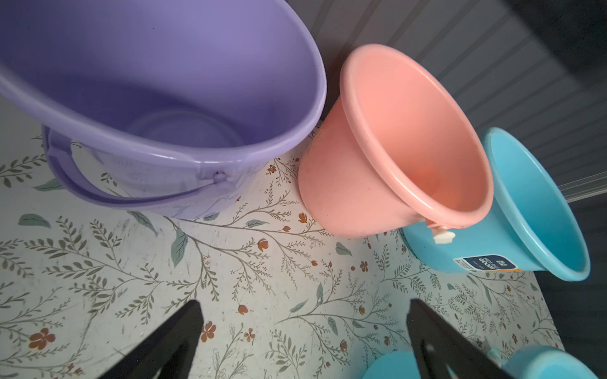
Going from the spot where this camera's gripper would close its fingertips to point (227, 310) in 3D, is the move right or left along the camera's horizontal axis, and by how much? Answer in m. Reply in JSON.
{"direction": "left", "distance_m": 0.086}

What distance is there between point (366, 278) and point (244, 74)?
32.3 cm

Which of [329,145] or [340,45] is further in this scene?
[340,45]

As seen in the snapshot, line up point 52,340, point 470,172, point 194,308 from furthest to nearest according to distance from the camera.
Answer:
point 470,172
point 52,340
point 194,308

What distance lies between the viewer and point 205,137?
30.1 cm

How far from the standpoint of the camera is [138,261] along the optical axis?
0.22m

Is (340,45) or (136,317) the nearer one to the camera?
(136,317)

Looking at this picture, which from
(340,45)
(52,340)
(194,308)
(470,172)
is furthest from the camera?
(340,45)

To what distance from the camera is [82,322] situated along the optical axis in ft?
0.62

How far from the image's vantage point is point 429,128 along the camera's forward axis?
31.1 cm

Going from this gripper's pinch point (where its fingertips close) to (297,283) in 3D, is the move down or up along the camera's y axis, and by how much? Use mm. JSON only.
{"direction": "down", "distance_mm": 68}

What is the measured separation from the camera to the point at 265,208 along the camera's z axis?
0.31 m

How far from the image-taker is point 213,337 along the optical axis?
226 mm

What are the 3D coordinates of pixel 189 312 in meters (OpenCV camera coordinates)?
(-0.046, 0.047, 0.086)

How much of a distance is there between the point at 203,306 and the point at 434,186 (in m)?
0.33

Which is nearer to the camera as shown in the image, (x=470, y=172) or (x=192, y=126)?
(x=470, y=172)

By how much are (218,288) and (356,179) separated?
0.19m

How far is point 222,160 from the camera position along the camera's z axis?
11.4 centimetres

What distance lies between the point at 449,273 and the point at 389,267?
162 mm

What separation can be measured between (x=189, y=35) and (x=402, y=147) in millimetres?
319

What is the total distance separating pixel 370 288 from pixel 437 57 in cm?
36.4

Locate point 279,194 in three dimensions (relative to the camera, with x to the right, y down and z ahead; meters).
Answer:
(-0.036, 0.007, 0.328)

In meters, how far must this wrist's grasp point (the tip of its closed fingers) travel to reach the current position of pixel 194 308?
0.05

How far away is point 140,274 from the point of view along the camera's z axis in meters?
0.22

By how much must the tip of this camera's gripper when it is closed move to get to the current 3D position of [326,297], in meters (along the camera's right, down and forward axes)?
(0.032, 0.092, 0.202)

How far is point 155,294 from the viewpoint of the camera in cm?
21.8

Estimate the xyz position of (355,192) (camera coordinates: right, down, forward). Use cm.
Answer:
(5.5, 0.3, 22.5)
